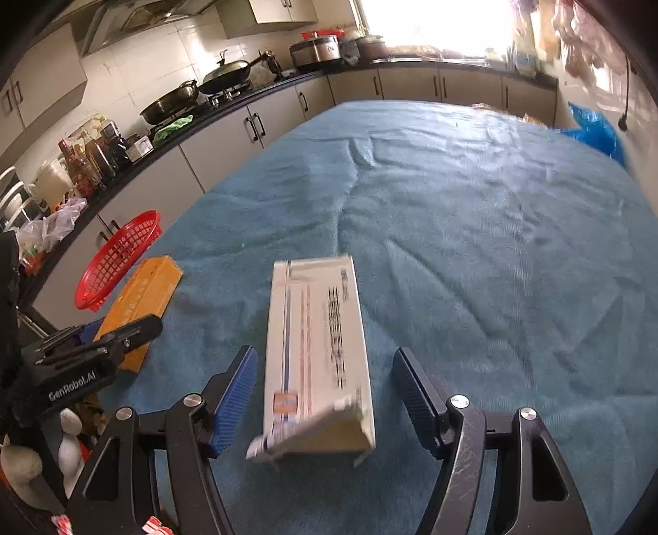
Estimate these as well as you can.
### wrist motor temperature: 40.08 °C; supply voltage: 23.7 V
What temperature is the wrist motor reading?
The wrist motor reads 40.08 °C.

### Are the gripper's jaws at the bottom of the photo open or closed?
The gripper is open, with a wide gap between its jaws.

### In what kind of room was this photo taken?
A kitchen

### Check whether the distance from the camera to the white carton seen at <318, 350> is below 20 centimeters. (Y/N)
Y.

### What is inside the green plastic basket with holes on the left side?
The plastic basket on the left is red, not green.

